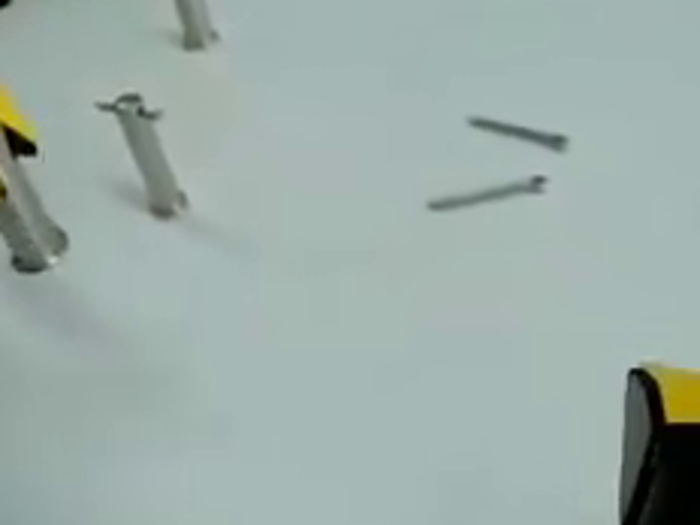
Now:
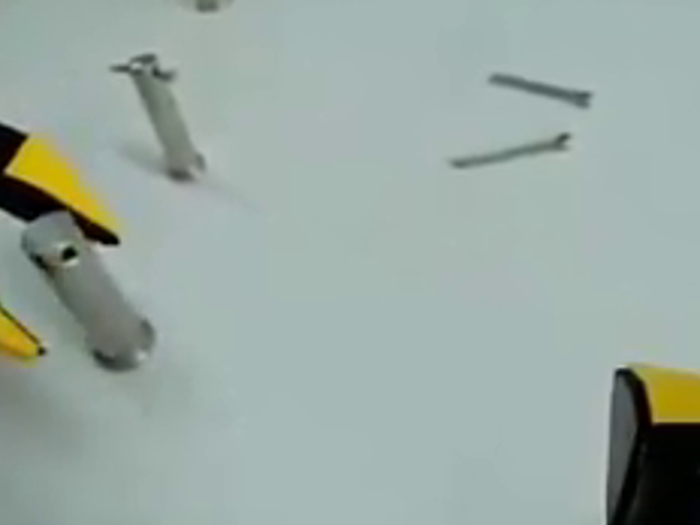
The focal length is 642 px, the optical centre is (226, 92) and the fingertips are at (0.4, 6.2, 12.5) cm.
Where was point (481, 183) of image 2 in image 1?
[459, 223]
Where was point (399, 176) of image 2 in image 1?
[380, 216]
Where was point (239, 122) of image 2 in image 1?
[223, 159]
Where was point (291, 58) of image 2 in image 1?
[274, 99]
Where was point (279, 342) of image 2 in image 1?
[259, 375]
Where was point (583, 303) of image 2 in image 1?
[557, 338]
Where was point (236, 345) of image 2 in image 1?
[218, 377]
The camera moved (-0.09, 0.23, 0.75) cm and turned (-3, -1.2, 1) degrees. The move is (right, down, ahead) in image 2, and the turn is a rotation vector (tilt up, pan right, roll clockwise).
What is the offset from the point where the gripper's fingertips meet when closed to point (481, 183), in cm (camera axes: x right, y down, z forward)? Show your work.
In image 1: (459, 223)
Lens distortion: too large to triangulate
Depth by eye ≈ 24.2 cm
Right of the camera ≈ 10.2 cm
Down from the camera ≈ 3.7 cm
From the fingertips = (right, down, depth) - fingertips = (10.2, 3.7, 24.2) - (0.4, 6.2, 12.5) = (9.8, -2.5, 11.7) cm
Is that point where the fingertips would close? no
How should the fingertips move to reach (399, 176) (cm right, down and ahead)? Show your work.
In image 1: (380, 216)
Lens distortion: small
Corrected for the turn = (380, 216) rotated by (3, 1.2, -1) degrees = (395, 179)
Disparity in x = 395 - 399 = -4 px, too small to triangulate
Depth by eye ≈ 26.1 cm
Right of the camera ≈ 7.3 cm
Down from the camera ≈ 3.5 cm
From the fingertips = (right, down, depth) - fingertips = (7.3, 3.5, 26.1) - (0.4, 6.2, 12.5) = (6.9, -2.7, 13.6) cm
Is that point where the fingertips would close? no
